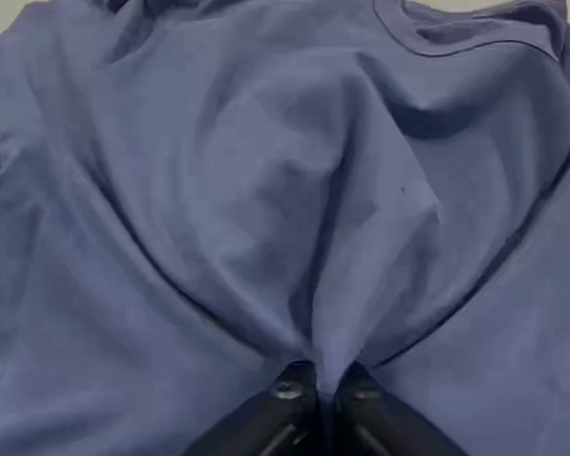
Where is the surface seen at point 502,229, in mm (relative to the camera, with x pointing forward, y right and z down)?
(155, 100, 2)

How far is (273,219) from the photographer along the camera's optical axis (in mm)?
157

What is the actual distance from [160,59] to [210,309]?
161 mm

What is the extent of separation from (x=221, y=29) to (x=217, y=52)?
0.025 meters

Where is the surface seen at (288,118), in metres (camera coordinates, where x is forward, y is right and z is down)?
(0.174, 0.001, -0.052)

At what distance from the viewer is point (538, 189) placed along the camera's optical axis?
0.161m

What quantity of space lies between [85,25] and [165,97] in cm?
13.1

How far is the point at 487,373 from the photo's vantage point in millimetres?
134

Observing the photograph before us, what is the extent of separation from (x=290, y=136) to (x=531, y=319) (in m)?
0.138

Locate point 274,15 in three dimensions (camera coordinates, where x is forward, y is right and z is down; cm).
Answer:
(21.9, -0.9, -13.7)

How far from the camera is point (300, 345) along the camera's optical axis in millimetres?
138

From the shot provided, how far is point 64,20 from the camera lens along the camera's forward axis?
249 millimetres

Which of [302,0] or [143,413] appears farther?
[302,0]

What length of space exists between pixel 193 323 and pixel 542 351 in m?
0.151

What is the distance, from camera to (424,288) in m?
0.148

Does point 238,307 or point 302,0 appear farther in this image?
point 302,0

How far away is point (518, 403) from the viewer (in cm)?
12.8

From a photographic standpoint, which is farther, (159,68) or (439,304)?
(159,68)

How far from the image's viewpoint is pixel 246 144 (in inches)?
6.77

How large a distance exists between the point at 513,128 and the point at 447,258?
8.3 cm

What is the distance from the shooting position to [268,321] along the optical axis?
14.3cm
